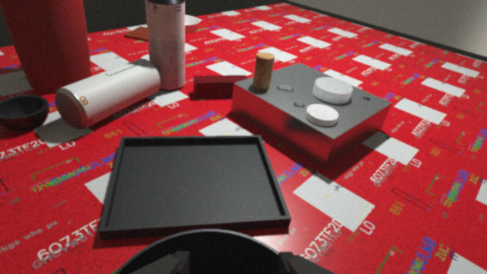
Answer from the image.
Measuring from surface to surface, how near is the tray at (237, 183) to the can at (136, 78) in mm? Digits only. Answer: 44
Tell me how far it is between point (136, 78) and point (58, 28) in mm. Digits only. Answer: 115
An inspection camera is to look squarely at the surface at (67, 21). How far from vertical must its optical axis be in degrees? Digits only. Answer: 89
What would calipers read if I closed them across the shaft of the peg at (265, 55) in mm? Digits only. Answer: 25
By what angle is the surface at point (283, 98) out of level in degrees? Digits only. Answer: 0
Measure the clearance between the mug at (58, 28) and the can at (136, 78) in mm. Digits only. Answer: 54
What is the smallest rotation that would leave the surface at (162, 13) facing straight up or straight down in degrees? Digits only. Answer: 90
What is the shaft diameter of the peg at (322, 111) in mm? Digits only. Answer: 38
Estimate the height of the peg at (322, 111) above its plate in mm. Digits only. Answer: 8
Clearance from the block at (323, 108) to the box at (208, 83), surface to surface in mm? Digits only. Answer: 17
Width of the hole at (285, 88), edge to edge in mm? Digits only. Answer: 24
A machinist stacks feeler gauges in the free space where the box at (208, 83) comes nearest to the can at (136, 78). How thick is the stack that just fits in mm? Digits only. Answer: 50
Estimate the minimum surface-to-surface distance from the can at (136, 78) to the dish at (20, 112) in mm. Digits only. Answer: 10
